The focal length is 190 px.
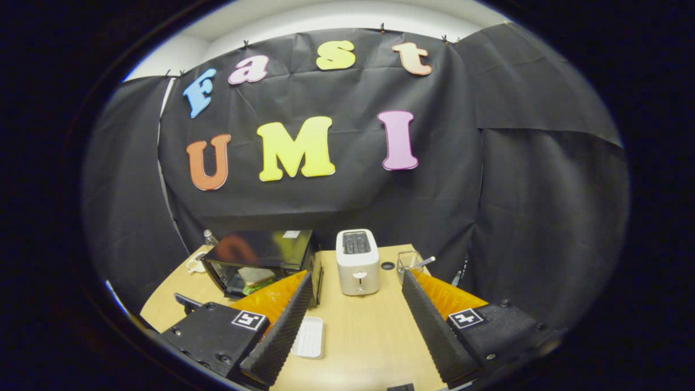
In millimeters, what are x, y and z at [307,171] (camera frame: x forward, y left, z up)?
(799, 175, 123)

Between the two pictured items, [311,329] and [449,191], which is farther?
[449,191]

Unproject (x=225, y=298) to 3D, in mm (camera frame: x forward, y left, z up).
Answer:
(447, 443, -412)

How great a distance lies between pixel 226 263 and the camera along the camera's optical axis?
1.320ft

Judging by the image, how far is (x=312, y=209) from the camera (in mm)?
824

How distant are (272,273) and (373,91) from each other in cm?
90.9

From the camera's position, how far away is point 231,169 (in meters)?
0.776

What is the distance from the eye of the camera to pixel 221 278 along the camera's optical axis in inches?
17.43

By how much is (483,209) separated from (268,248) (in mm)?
961

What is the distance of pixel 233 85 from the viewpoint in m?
0.661

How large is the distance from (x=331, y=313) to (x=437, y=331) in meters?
0.493

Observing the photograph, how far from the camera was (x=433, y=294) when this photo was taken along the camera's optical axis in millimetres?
95

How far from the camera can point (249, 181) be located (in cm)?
79.5

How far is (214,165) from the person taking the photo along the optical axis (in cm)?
75.8

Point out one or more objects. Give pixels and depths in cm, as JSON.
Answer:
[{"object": "worktop", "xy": [363, 330], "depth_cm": 36.0}]

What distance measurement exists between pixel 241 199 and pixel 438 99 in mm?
1111

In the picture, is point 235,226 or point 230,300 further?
point 235,226

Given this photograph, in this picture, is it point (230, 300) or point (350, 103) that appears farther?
point (350, 103)
